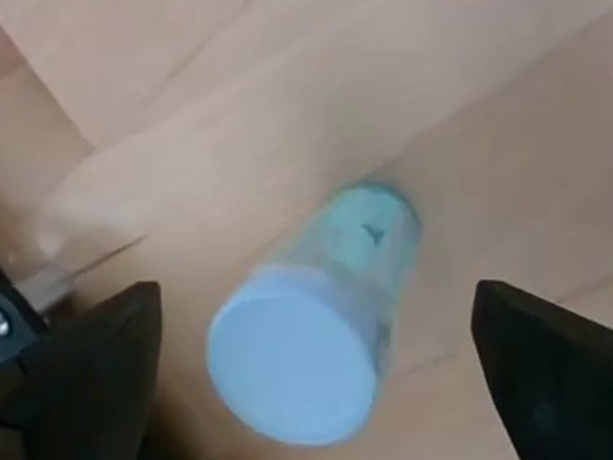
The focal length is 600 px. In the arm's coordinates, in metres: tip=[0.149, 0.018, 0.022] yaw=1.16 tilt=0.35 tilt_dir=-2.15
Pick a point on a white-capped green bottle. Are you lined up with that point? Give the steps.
White-capped green bottle: pixel (308, 332)
Where the gripper would land: (314, 313)
Offset right in the image ≈ 0.006 m
Offset up in the image ≈ 0.011 m (measured parallel to the ground, though from here the point appears below the landing spot)
Image right, in the arm's axes = (cos(yaw), sin(yaw)) = (cos(1.16), sin(1.16)) = (0.399, 0.917)
Image up, in the arm's axes = (-sin(yaw), cos(yaw)) = (-0.917, 0.399)
Move = offset right * image right + offset up * image up = 0.006 * (0.399, 0.917) + 0.011 * (-0.917, 0.399) = (-0.008, 0.010) m
New position = tip + move = (0.149, 0.018) + (-0.008, 0.010) = (0.141, 0.028) m
Length of the move = sqrt((-0.008)^2 + 0.010^2) = 0.013 m
Lined up (within 0.02 m)? 0.013 < 0.02, so yes
